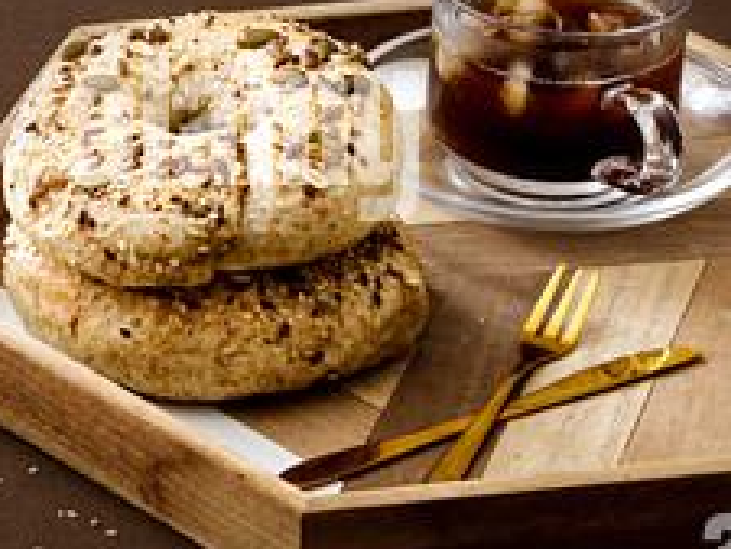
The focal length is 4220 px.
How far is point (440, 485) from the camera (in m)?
1.128
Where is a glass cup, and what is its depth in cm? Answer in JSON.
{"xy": [557, 60], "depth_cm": 128.4}
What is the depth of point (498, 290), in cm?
124.4
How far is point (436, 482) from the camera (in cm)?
114.3
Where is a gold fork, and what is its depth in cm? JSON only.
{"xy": [531, 355], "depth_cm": 120.9}
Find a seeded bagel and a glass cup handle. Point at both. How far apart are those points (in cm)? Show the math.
Seeded bagel: at (229, 319), depth: about 117.4 cm
Glass cup handle: at (654, 144), depth: about 126.8 cm
Gap across the image: about 13.7 cm
Depth gap = 126.8 - 117.4 = 9.4 cm
Total distance = sqrt(gap across the image^2 + depth gap^2) = sqrt(13.7^2 + 9.4^2) = 16.6 cm
